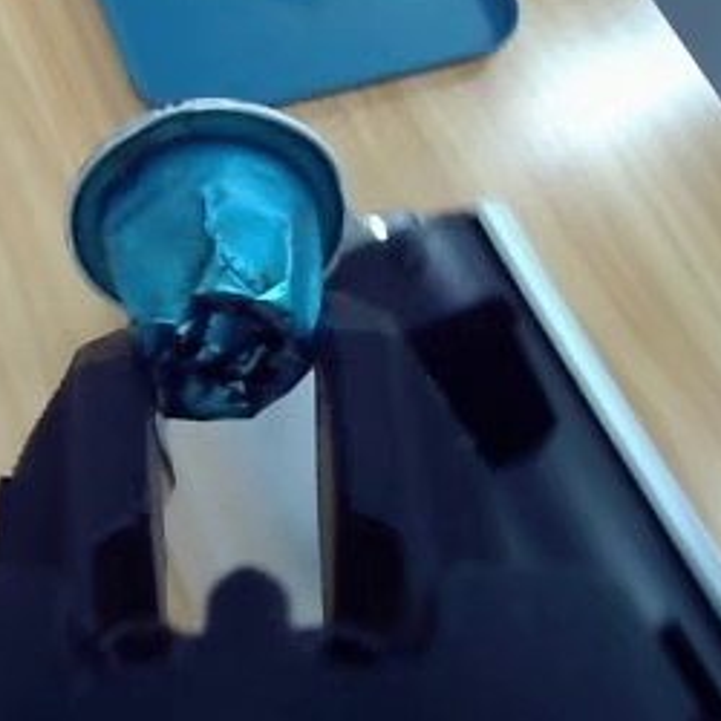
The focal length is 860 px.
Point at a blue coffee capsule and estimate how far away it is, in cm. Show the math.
Pixel: (209, 211)
Edges: (154, 114), (298, 377)
Size in pixels = sqrt((298 - 154)^2 + (377 - 114)^2) = 300 px
True size ≈ 4.3 cm
Distance = focal length * true size / size in pixels = 860 * 4.3 / 300 = 12.3 cm
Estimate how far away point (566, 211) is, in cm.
47.7
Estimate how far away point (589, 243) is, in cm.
47.3
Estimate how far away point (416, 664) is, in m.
0.06
